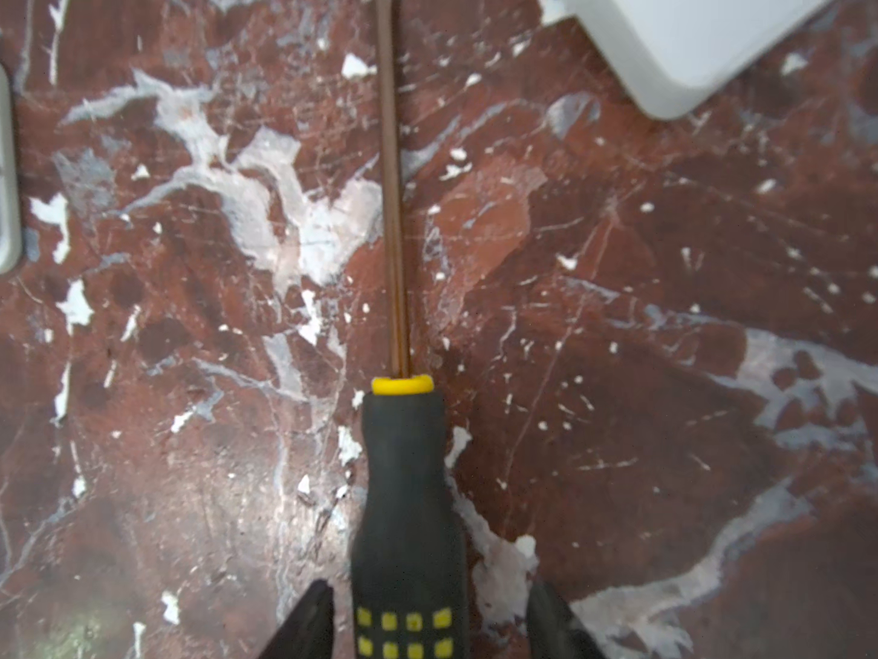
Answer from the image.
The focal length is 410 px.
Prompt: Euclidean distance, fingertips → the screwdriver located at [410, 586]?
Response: 16mm.

